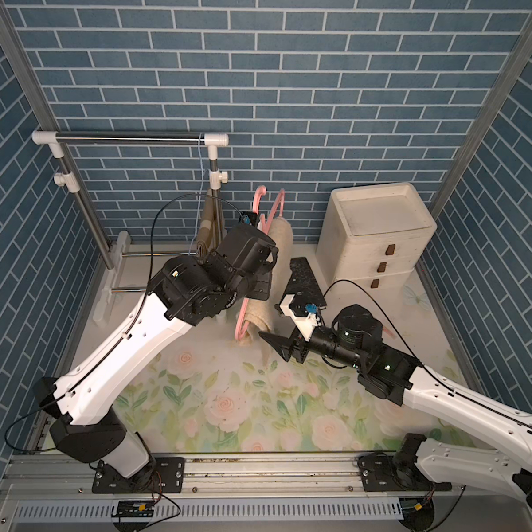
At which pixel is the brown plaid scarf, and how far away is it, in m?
(214, 223), 0.939 m
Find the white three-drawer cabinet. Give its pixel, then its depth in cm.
(372, 238), 90.9 cm
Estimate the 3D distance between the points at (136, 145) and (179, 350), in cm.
62.2
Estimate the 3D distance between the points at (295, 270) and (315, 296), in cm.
12.3
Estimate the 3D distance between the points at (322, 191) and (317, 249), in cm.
20.6
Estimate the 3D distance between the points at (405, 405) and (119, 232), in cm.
107.4
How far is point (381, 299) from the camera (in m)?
1.081
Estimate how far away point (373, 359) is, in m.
0.581
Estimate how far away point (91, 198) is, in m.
1.115
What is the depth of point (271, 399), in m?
0.867
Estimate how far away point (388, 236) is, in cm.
91.5
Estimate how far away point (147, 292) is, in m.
0.419
